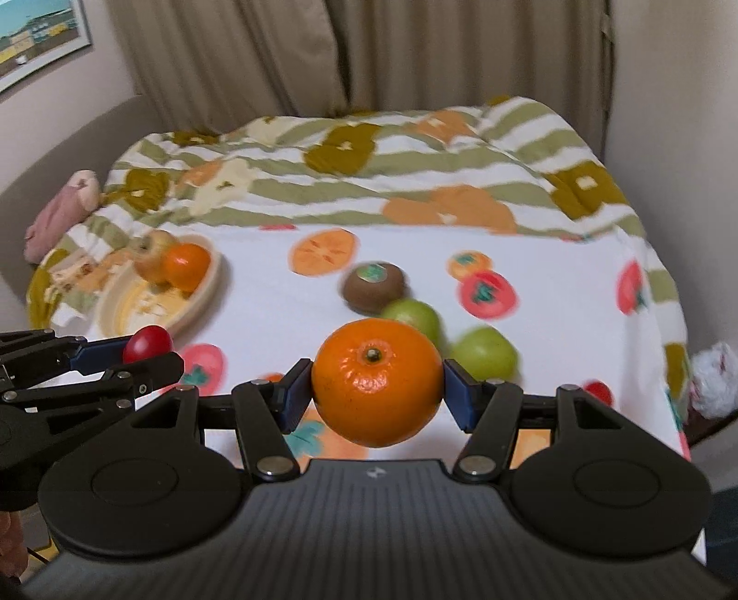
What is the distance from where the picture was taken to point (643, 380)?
188mm

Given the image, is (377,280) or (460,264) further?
(460,264)

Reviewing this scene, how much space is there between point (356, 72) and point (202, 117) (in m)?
0.853

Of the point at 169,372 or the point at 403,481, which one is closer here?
the point at 403,481

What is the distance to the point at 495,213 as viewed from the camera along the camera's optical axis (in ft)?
2.230

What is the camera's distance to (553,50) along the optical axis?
0.942m

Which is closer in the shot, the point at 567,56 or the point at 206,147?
the point at 567,56

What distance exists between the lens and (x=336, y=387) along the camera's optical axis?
11.7cm

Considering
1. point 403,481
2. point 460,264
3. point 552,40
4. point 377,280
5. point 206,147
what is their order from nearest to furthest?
point 403,481, point 377,280, point 460,264, point 552,40, point 206,147

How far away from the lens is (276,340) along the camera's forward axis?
32.6cm

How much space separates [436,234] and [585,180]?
0.572 metres

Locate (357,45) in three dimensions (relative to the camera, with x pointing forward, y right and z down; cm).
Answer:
(105.2, -6.1, -88.9)

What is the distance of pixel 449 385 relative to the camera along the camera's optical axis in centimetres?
12.2

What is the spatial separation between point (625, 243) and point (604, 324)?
11.0cm

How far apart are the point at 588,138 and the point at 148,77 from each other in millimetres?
2099

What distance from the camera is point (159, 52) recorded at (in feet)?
3.734

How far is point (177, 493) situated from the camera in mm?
44

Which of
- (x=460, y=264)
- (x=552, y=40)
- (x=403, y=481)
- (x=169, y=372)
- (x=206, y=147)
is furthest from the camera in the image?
(x=206, y=147)

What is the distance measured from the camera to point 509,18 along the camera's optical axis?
899mm

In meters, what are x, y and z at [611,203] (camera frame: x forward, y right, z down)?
(0.605, 0.517, -0.178)

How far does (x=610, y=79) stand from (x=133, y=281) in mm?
1529

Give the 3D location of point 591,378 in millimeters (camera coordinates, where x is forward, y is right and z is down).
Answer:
(242, 184, 79)

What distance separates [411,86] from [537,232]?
905 millimetres
